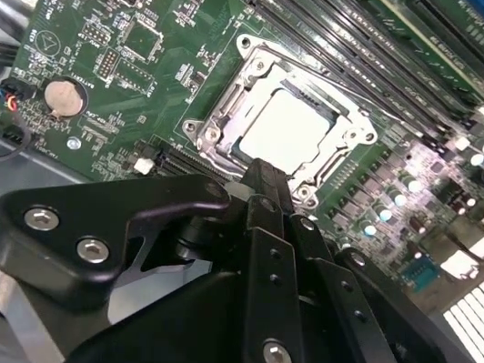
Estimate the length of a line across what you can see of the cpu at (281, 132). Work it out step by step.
True span ≈ 4.3 cm
Endpoints: (258, 116), (314, 156)
Span in the image = √((314 − 258)² + (156 − 116)²) = 69 px
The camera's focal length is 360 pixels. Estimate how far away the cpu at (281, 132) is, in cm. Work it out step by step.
Depth = focal length × true span ÷ span in the image = 360 × 4.3 ÷ 69 = 22.4 cm
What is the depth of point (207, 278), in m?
0.085
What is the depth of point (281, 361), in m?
0.063
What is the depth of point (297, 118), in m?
0.208
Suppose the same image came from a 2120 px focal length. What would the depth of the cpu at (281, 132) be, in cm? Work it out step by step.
Depth = focal length × true span ÷ span in the image = 2120 × 4.3 ÷ 69 = 132.1 cm
